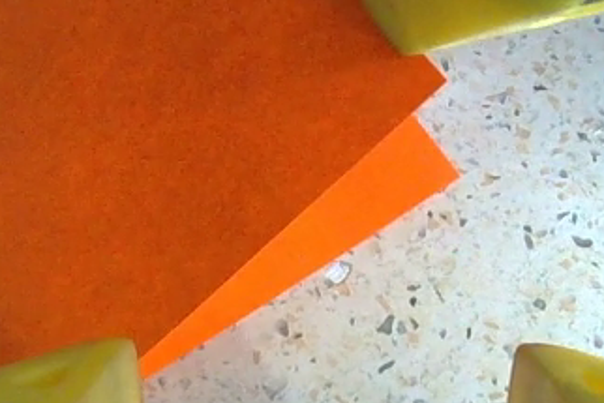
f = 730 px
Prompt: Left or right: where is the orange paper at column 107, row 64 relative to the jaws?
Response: Left, that's it.

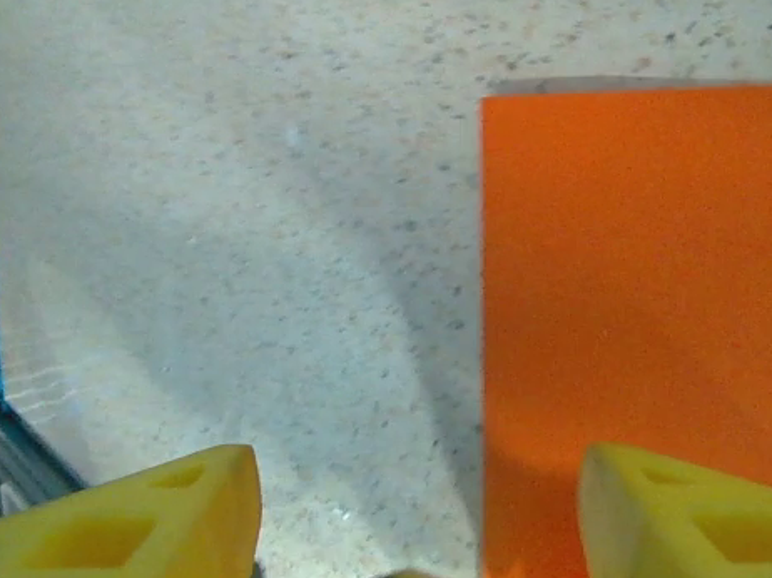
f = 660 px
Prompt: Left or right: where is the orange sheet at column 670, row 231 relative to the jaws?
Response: Right, that's it.

